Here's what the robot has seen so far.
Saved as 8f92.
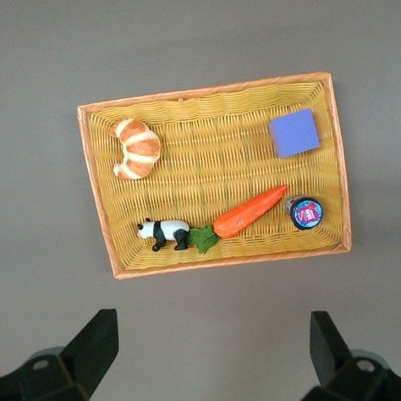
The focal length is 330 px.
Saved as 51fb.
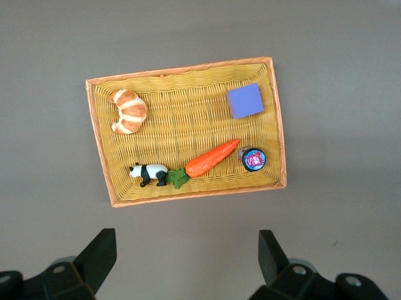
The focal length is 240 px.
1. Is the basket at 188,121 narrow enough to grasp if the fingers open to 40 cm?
yes
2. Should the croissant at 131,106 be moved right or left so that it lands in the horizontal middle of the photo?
right
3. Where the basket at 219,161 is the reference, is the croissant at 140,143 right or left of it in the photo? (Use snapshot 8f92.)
left
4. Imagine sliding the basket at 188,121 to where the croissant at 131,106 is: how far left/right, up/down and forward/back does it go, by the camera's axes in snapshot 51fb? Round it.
left 12 cm; up 3 cm; back 5 cm
